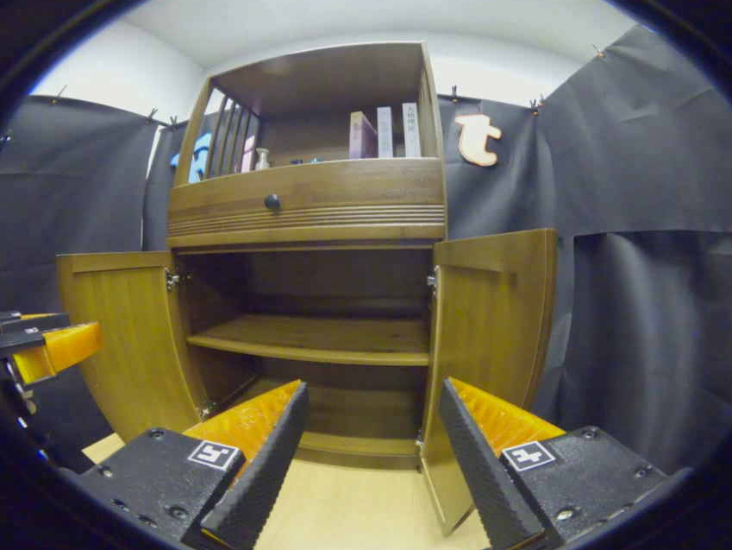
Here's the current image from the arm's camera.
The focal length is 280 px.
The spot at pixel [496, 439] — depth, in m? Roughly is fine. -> 0.08 metres
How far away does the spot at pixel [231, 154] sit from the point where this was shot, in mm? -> 702 millimetres
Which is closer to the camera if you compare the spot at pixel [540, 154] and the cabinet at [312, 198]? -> The cabinet at [312, 198]
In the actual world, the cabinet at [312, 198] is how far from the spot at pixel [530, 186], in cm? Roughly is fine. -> 94 centimetres
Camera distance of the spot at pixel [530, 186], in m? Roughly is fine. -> 0.93 metres
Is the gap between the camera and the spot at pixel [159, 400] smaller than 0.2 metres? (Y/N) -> N
